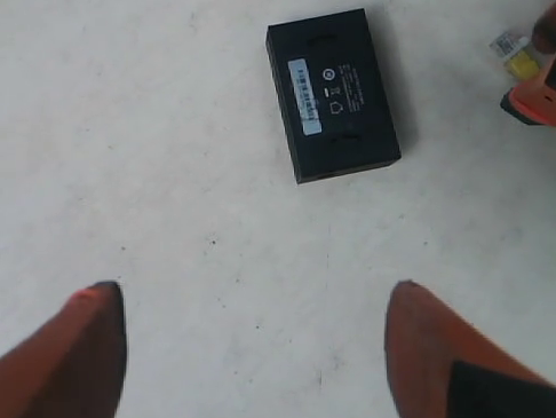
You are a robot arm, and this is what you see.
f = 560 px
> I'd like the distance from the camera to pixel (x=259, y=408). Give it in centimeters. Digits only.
29.0
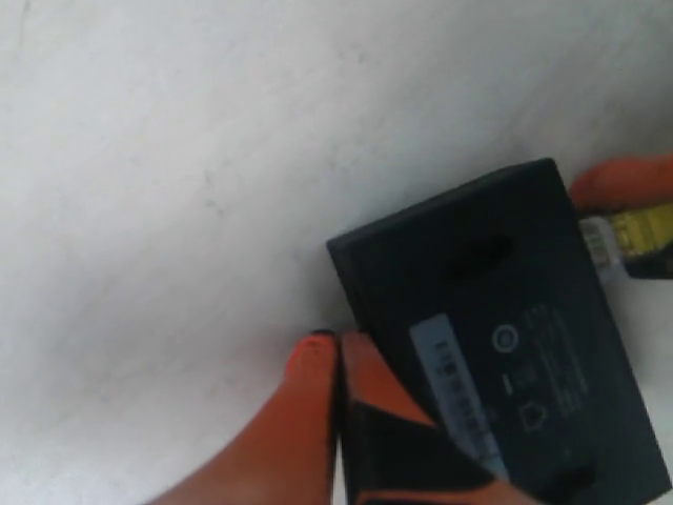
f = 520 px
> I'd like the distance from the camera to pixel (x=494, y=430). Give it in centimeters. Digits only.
11.4
